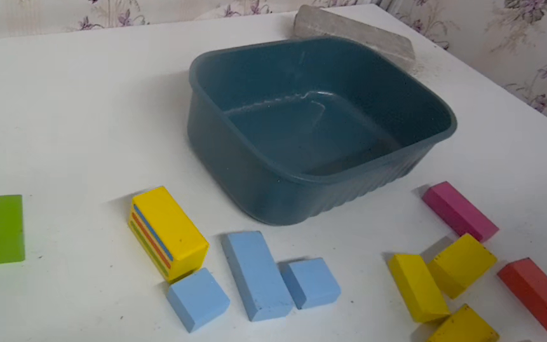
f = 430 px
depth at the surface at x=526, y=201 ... 20.5 inches
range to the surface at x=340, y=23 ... 24.5 inches
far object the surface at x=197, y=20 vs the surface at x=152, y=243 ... the surface at x=197, y=20
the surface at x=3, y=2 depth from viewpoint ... 16.2 inches
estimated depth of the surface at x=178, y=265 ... 10.8 inches
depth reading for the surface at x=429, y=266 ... 15.0 inches
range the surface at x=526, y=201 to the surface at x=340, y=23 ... 11.7 inches
